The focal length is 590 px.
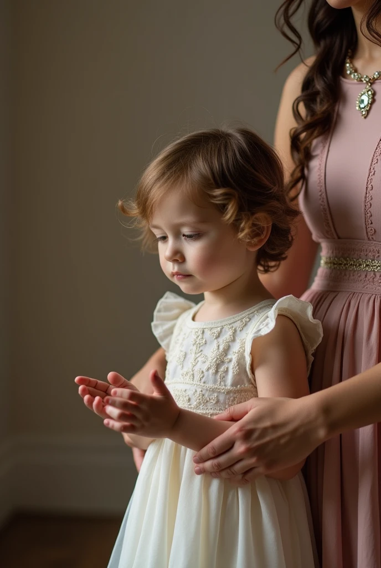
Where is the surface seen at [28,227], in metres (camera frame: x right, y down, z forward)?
(-0.60, -0.21, 2.17)

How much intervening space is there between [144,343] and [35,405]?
19.4 inches

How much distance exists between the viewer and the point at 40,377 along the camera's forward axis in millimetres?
2254

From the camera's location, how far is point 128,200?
50.1 inches

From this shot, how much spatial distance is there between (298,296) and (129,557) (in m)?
0.72

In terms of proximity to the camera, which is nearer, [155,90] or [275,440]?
[275,440]

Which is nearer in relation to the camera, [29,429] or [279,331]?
[279,331]

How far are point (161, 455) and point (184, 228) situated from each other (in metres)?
0.43

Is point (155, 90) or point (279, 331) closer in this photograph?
point (279, 331)

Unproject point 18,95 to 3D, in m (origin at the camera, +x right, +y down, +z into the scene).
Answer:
(-0.61, -0.67, 2.10)

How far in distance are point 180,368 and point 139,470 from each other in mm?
247

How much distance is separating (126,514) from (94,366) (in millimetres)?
1027

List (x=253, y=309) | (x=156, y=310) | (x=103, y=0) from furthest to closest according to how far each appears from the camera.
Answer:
1. (x=103, y=0)
2. (x=156, y=310)
3. (x=253, y=309)

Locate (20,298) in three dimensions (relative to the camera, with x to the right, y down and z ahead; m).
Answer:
(-0.64, 0.06, 2.22)

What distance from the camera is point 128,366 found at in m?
2.22

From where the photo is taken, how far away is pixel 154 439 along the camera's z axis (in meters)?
1.16

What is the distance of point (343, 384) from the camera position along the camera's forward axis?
38.9 inches

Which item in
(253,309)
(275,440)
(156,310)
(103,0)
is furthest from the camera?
(103,0)

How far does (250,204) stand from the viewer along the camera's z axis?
1094 millimetres

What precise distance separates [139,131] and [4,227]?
59 cm

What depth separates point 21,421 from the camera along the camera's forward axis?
2.28 metres

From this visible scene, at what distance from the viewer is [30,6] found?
2.04 meters

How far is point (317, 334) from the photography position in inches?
43.6
